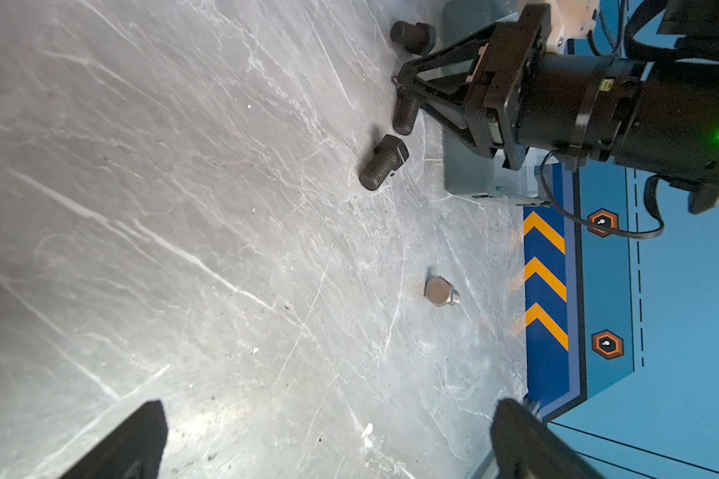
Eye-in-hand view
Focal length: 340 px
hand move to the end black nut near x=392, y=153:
48 millimeters right / 19 millimeters up / 187 millimeters forward
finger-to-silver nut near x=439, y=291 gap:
251 millimeters
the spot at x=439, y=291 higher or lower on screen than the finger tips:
higher
